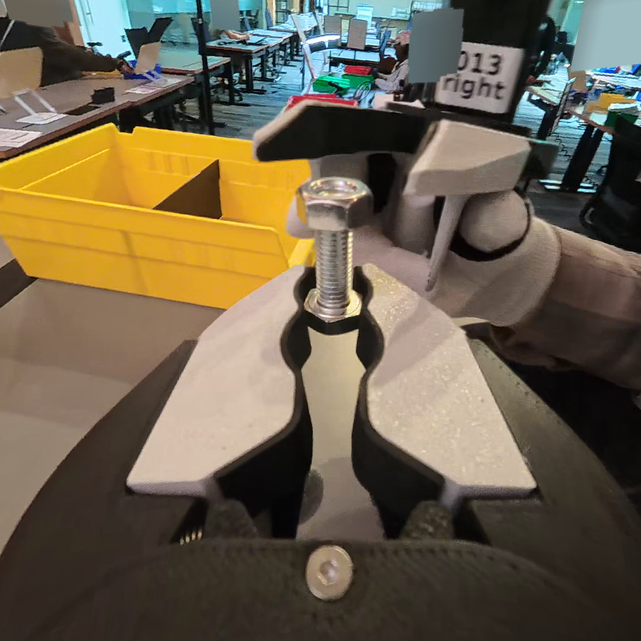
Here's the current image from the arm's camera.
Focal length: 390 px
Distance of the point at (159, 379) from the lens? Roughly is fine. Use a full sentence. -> From the lens, the point at (159, 379) is about 8 cm away.
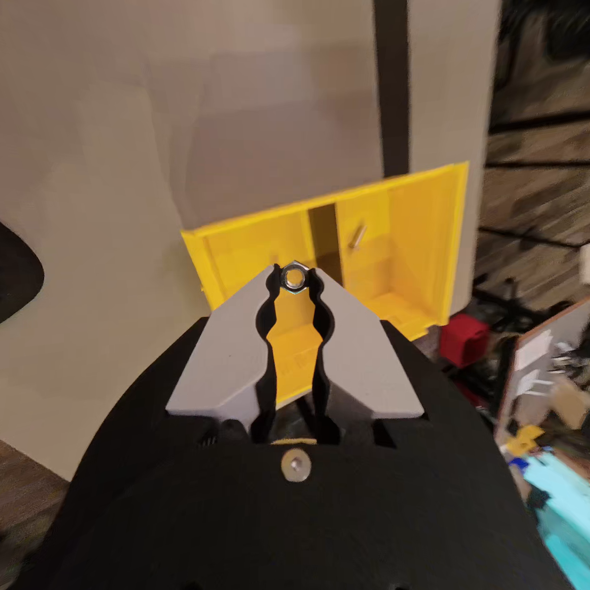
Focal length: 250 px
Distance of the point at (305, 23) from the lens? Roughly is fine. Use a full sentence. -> From the lens, the point at (305, 23) is about 24 cm away.
